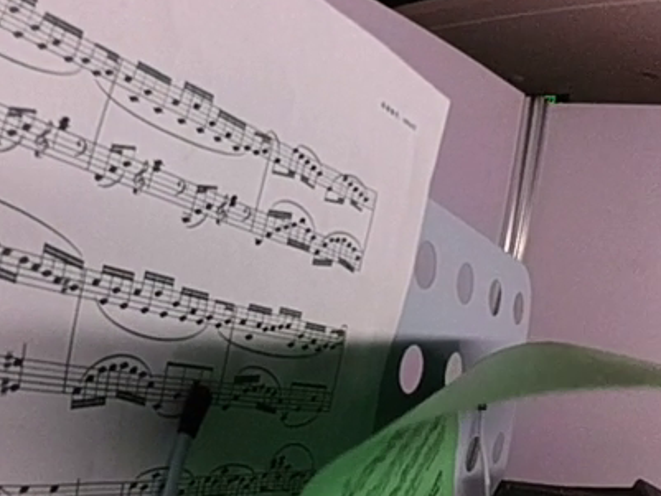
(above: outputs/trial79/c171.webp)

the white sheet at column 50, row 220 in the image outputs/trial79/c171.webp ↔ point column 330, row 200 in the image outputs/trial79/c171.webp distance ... 87 mm.
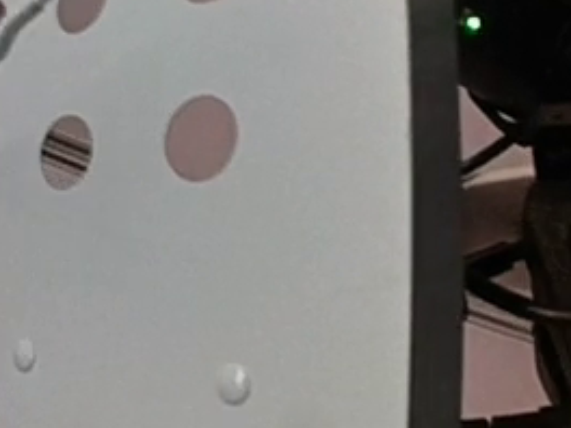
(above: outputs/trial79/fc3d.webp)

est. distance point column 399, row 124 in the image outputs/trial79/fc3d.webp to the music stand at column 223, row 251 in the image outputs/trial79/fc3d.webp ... 44 mm.
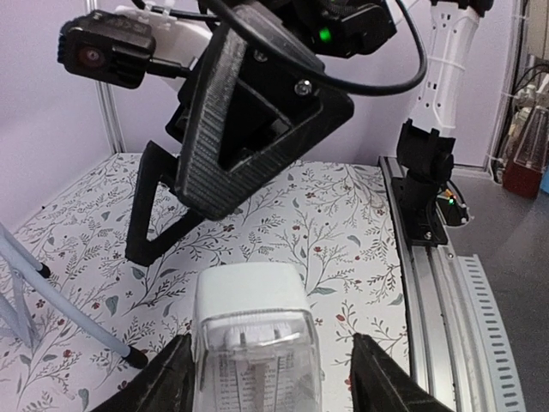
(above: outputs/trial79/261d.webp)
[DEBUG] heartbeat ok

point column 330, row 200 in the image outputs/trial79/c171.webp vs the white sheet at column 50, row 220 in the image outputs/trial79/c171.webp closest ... The white sheet at column 50, row 220 in the image outputs/trial79/c171.webp.
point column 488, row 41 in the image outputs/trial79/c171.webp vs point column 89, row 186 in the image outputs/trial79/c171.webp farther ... Point column 488, row 41 in the image outputs/trial79/c171.webp.
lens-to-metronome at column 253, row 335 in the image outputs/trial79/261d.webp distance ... 88 mm.
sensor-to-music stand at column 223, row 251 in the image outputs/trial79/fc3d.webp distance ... 145 mm.
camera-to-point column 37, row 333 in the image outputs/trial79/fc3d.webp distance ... 183 mm.
